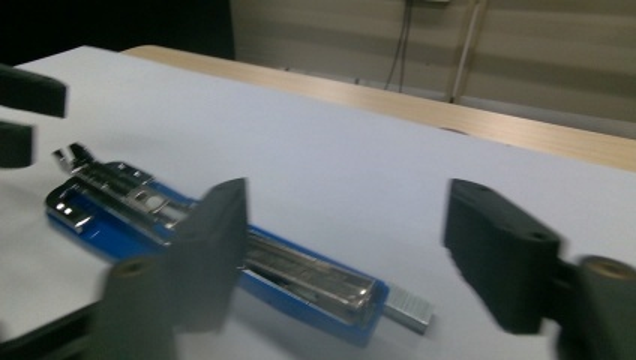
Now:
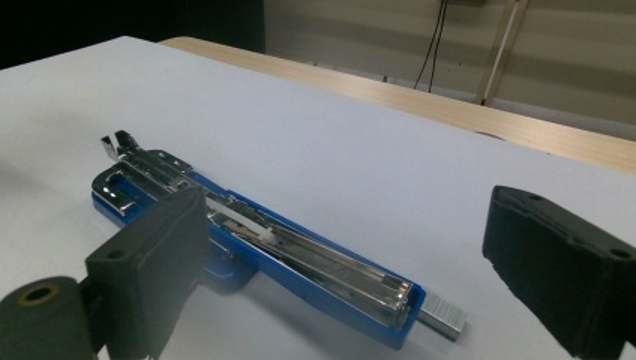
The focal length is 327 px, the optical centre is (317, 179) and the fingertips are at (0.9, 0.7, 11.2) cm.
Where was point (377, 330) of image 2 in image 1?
[341, 330]
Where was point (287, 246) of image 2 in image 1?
[250, 252]
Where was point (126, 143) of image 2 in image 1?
[82, 155]
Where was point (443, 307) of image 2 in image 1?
[410, 301]
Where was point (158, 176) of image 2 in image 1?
[116, 188]
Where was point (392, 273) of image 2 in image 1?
[356, 272]
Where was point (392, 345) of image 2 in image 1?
[357, 344]
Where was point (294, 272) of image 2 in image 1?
[257, 277]
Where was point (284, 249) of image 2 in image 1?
[247, 255]
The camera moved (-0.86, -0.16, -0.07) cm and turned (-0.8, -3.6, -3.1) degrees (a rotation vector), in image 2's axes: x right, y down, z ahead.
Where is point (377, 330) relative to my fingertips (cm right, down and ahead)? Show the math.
Same point in image 1: (341, 330)
Lens distortion: small
Without the rotation = (341, 330) rotated by (0.8, 3.6, 3.1) degrees = (353, 327)
Disparity in x = 353 − 377 = -24 px
Pixels from centre = 353 − 317 = 36 px
Depth = (focal length × move right − pixels from centre × move ahead) / disparity = (327 × (-0.86) − 36 × (-0.07)) / (-24) = (-281.22 − (-2.52)) / (-24) = -278.7 / (-24) = 11.6 cm
Right of the camera = (x − centre x) × depth / focal length = (377 − 317) × 11.6 / 327 = 2.1 cm
Down from the camera = (y − centre y) × depth / focal length = (330 − 179) × 11.6 / 327 = 5.4 cm
Offset = (right, down, depth) − fingertips = (2.1, 5.4, 11.6) − (0.9, 0.7, 11.2) = (1.2, 4.7, 0.4) cm
Would closing now pinch that exact spot? no
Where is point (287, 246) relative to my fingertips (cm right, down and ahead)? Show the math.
Same point in image 1: (250, 252)
Lens distortion: small
Without the rotation = (250, 252) rotated by (0.8, 3.6, 3.1) degrees = (268, 243)
Disparity in x = 268 − 287 = -19 px
Pixels from centre = 268 − 317 = -49 px
Depth = (focal length × move right − pixels from centre × move ahead) / disparity = (327 × (-0.86) − (-49) × (-0.07)) / (-19) = (-281.22 − 3.43) / (-19) = -284.65 / (-19) = 15.0 cm
Right of the camera = (x − centre x) × depth / focal length = (287 − 317) × 15.0 / 327 = -1.4 cm
Down from the camera = (y − centre y) × depth / focal length = (246 − 179) × 15.0 / 327 = 3.1 cm
Offset = (right, down, depth) − fingertips = (-1.4, 3.1, 15.0) − (0.9, 0.7, 11.2) = (-2.3, 2.4, 3.8) cm
Would closing now pinch that exact spot? no
